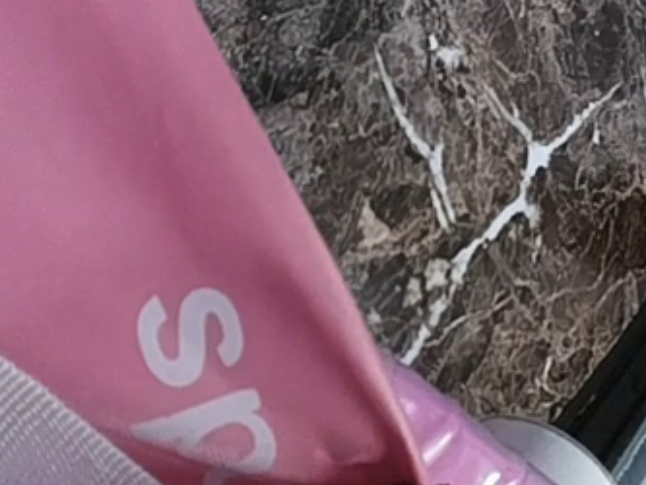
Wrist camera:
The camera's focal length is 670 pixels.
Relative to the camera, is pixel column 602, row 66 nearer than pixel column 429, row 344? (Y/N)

N.

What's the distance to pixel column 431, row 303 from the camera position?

~0.238 m.

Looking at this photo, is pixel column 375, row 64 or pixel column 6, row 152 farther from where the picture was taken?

Pixel column 375, row 64.

